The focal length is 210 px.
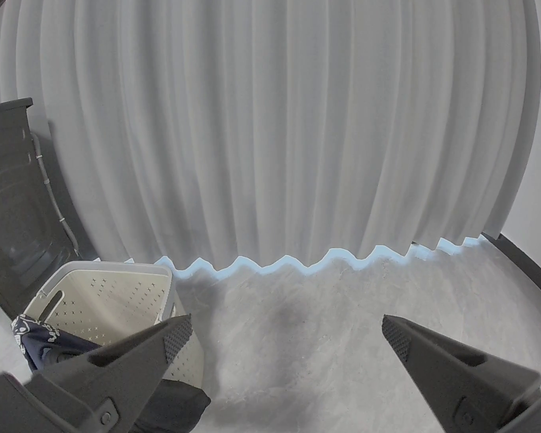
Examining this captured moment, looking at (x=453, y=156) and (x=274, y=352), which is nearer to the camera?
(x=274, y=352)

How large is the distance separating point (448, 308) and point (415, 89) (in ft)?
2.81

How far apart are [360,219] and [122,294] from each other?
0.87 meters

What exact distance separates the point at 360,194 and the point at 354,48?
1.687ft

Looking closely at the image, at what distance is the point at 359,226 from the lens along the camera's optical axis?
82.1cm

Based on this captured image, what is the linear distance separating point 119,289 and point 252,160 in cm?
55.8

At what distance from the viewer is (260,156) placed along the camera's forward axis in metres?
0.66

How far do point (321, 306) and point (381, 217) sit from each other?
0.43 meters

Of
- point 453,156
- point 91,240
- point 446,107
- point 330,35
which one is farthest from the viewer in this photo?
point 91,240

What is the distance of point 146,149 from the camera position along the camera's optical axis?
0.61m

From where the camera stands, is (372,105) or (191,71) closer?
(191,71)

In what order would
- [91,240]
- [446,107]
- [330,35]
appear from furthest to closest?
[91,240]
[446,107]
[330,35]

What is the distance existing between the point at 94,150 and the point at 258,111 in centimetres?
61.4

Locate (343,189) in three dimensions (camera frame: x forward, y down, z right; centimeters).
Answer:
(73.3, -10.2, 27.0)

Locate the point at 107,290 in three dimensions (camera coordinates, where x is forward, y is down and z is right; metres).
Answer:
(0.474, 0.208, -0.459)

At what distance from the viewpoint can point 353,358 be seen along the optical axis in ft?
1.74

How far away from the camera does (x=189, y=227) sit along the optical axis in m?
0.83

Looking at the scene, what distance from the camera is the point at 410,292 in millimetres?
720

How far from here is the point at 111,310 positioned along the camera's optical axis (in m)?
0.52

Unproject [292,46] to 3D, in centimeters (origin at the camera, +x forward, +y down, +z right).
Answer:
(49.8, -50.0, 5.9)

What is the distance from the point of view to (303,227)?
2.677ft

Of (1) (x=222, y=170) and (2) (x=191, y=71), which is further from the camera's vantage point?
(1) (x=222, y=170)

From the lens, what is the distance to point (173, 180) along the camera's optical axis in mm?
720
